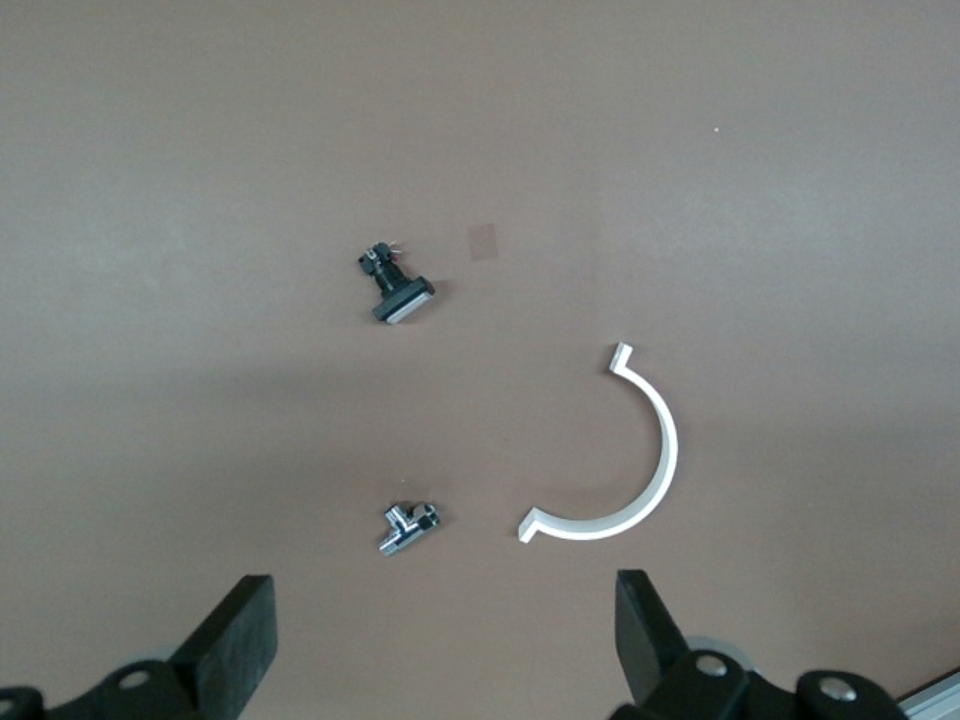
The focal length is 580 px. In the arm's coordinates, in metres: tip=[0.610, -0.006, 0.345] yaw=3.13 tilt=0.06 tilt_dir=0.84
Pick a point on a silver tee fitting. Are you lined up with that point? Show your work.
Silver tee fitting: at (407, 527)
Going straight down, the gripper lands at: (489, 383)
Gap right in the picture ~ -0.075 m
Gap up in the picture ~ -0.127 m
Picture right, in the arm's axes = (cos(yaw), sin(yaw)) = (cos(3.13), sin(3.13)) = (-1.000, 0.012)
Picture up, in the arm's axes = (-sin(yaw), cos(yaw)) = (-0.012, -1.000)
Move = gap right * picture right + gap up * picture up = -0.075 * (-1.000, 0.012) + (-0.127) * (-0.012, -1.000) = (0.077, 0.126) m
Goal = tip + move = (0.610, -0.006) + (0.077, 0.126) = (0.687, 0.120) m
Distance to move = sqrt(0.077**2 + 0.126**2) = 0.148 m
Lined up (within 0.02 m)? 0.148 >= 0.02, so no
